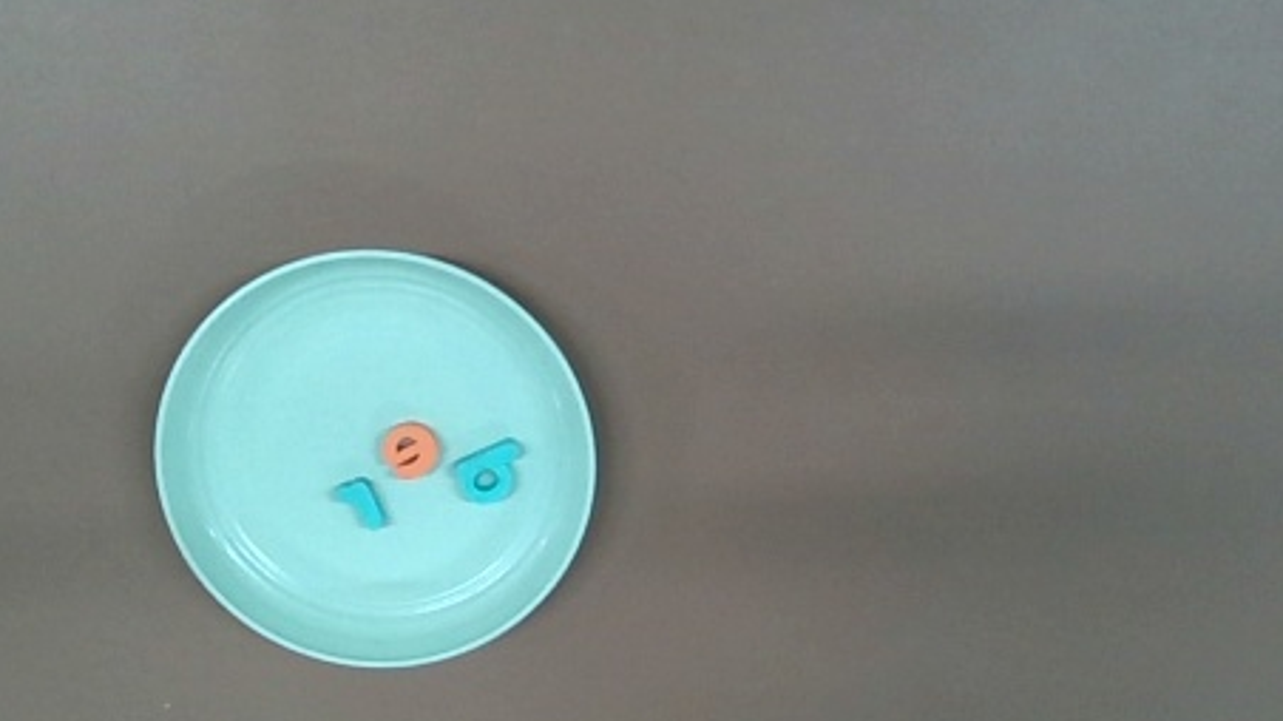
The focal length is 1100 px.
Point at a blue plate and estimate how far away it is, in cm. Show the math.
Position in the image: (378, 449)
Edge pixels: (157, 458), (594, 458)
Size in the image = 594 - 157 = 437 px
True size ≈ 19.8 cm
Depth = focal length * true size / size in the image = 1100 * 19.8 / 437 = 49.8 cm
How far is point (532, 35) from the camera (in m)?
0.471
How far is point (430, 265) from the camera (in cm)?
47.7
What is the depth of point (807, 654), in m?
0.557
